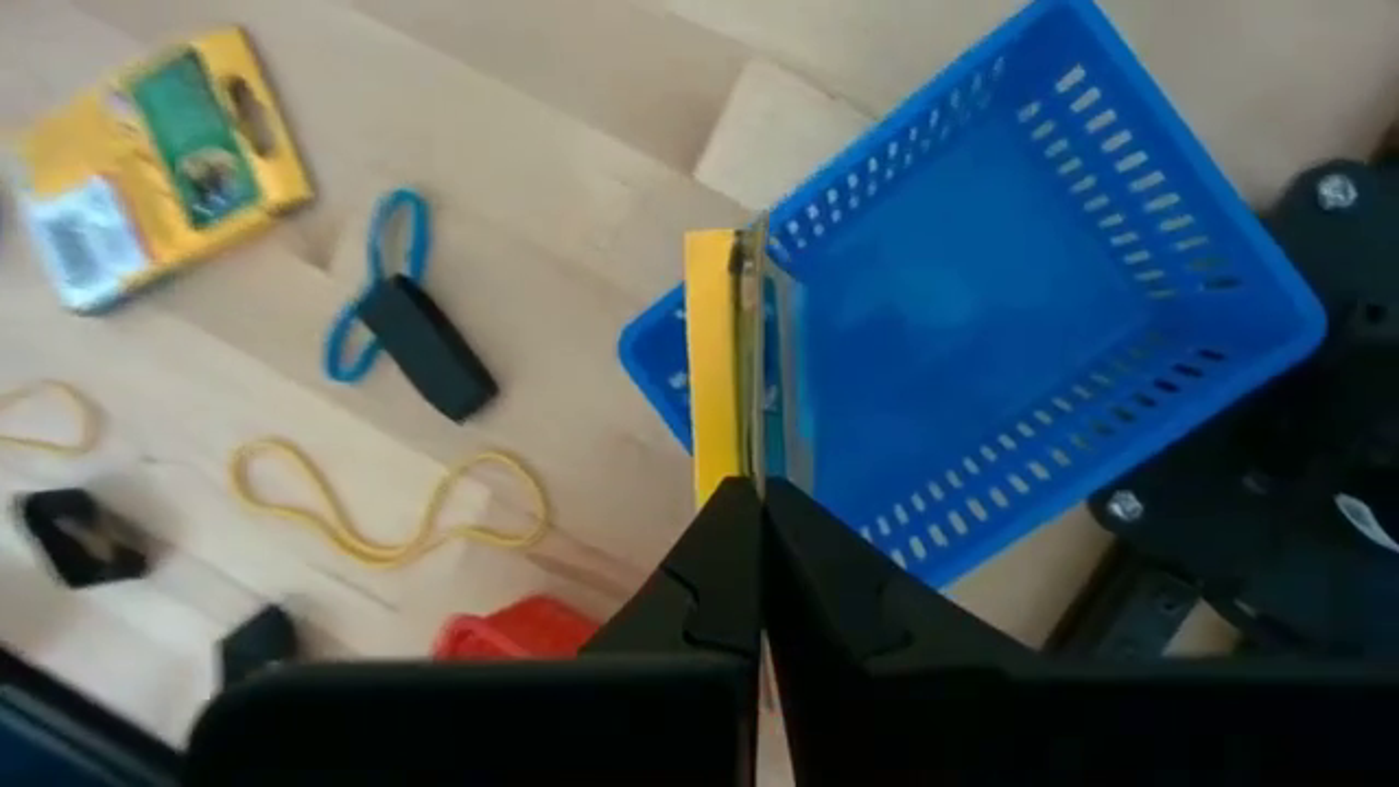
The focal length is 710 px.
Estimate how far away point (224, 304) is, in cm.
28.5
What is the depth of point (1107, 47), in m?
0.173
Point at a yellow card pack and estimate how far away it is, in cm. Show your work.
Position in the image: (162, 173)
Edges: (107, 79), (197, 259)
Apparent size = sqrt((197 - 107)^2 + (259 - 79)^2) = 201 px
Physical size ≈ 7.4 cm
Distance = focal length * physical size / apparent size = 710 * 7.4 / 201 = 26.1 cm
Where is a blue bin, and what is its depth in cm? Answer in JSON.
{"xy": [1052, 298], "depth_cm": 23.5}
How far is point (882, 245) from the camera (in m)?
0.242
